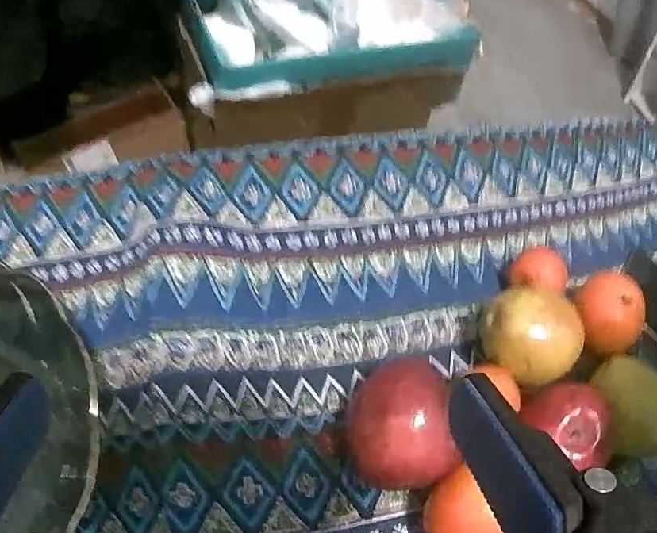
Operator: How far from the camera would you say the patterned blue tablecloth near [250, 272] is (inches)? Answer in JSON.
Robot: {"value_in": 12.6}
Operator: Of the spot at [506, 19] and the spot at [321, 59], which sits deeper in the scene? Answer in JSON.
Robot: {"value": "spot at [506, 19]"}
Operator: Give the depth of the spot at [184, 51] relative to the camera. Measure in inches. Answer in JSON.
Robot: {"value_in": 23.3}
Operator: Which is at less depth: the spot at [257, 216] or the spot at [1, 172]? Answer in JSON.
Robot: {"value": "spot at [257, 216]"}
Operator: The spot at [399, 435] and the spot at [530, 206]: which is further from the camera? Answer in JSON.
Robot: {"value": "spot at [530, 206]"}
